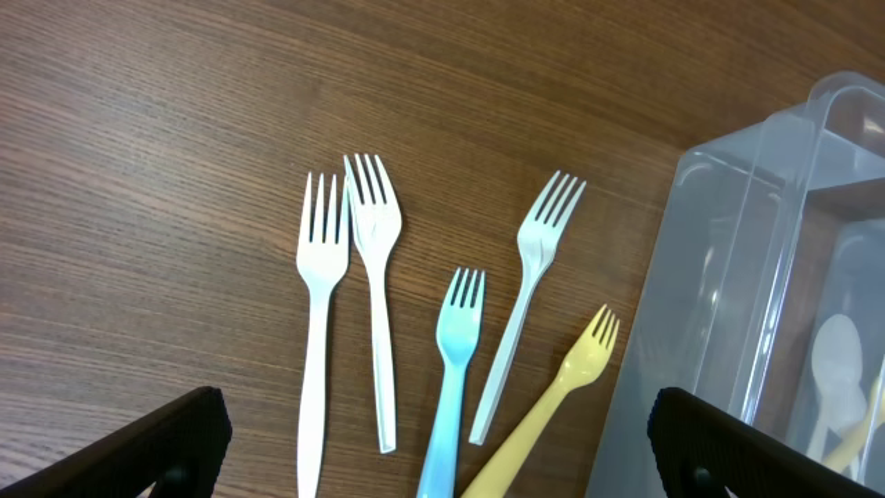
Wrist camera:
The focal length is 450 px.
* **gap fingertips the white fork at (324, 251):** 6.4 in
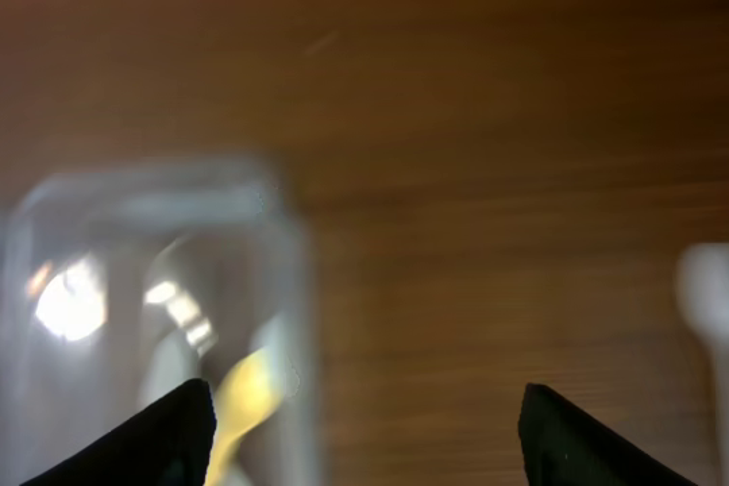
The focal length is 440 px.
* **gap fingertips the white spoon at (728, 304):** 11.3 in
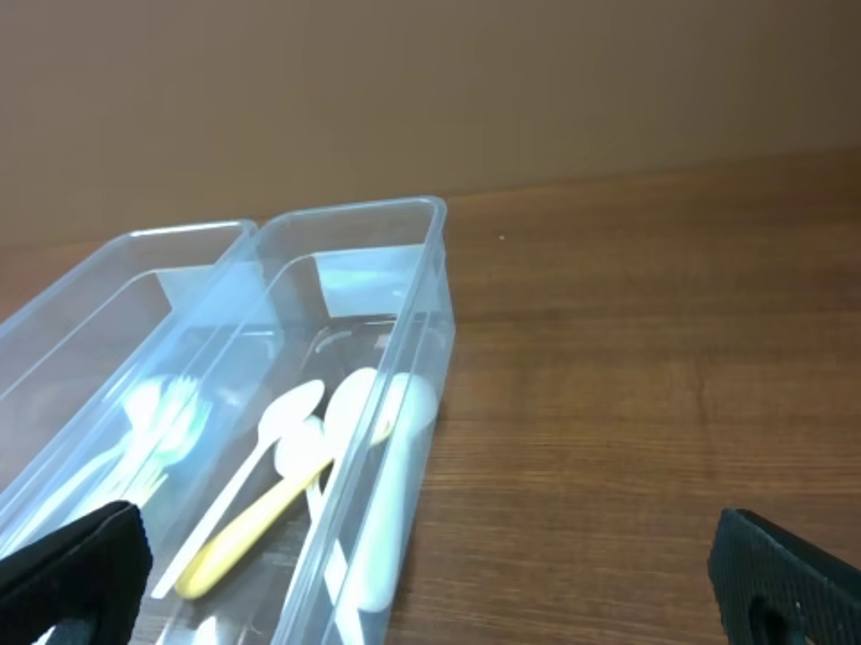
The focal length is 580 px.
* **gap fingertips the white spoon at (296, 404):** 11.9 in
